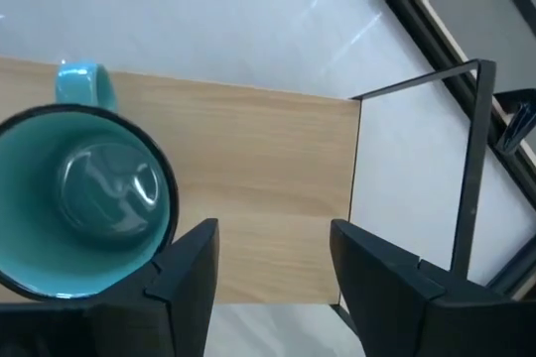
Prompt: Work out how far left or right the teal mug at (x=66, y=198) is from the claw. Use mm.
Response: left by 160 mm

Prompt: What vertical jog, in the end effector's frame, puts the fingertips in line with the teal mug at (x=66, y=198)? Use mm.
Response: down by 49 mm

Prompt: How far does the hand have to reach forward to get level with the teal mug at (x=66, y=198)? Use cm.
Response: 13.8 cm

